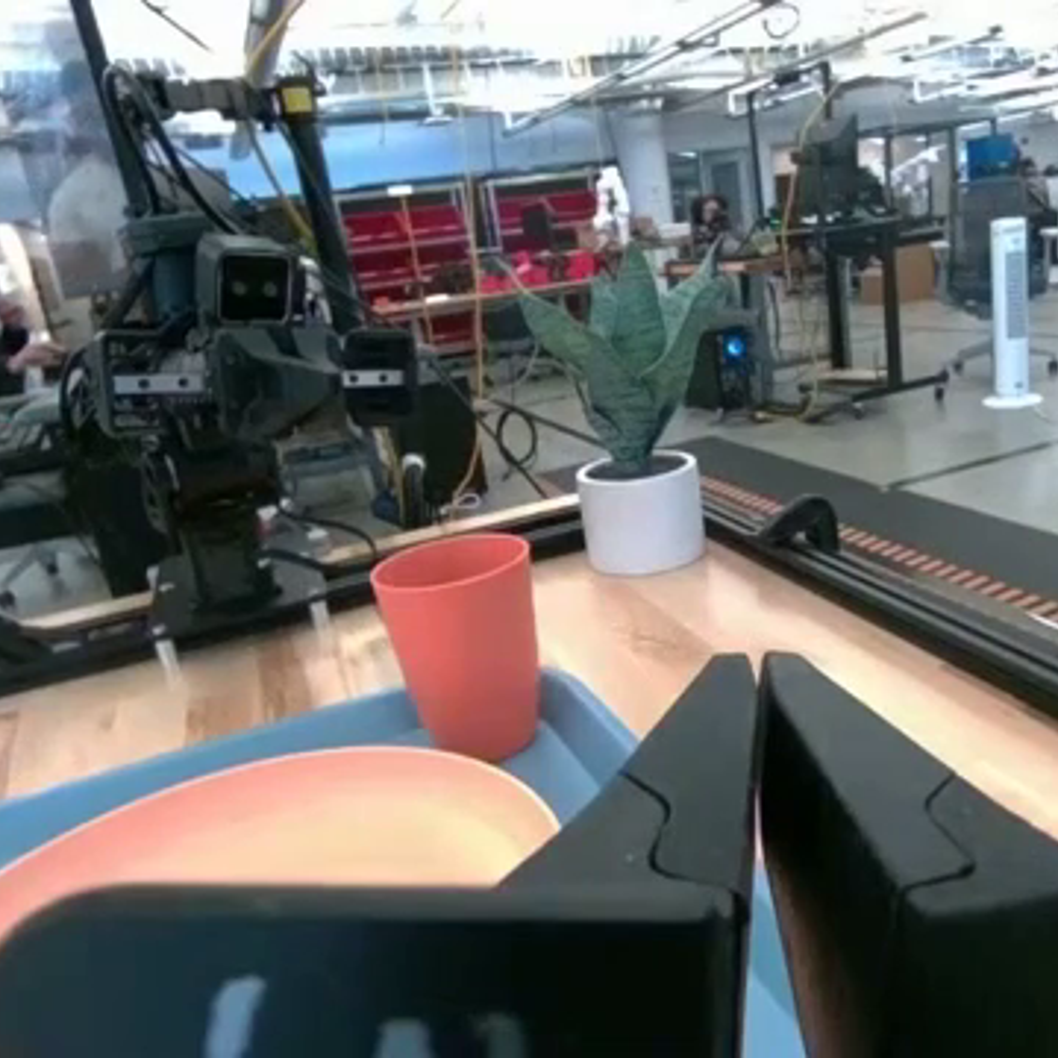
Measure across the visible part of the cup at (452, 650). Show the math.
Physical span ≈ 6.8 cm
Opposite edges: (399, 656), (537, 643)
Span in pixels = √((537 - 399)² + (656 - 643)²) = 139 px
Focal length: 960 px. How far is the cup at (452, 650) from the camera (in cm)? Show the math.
Distance from the camera = focal length · physical span / span in pixels = 960 · 6.8 / 139 = 47.0 cm
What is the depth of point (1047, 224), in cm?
560.1
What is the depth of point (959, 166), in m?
5.44
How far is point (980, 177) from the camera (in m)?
5.48
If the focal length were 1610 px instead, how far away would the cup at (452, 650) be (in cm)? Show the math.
Distance from the camera = focal length · physical span / span in pixels = 1610 · 6.8 / 139 = 78.8 cm
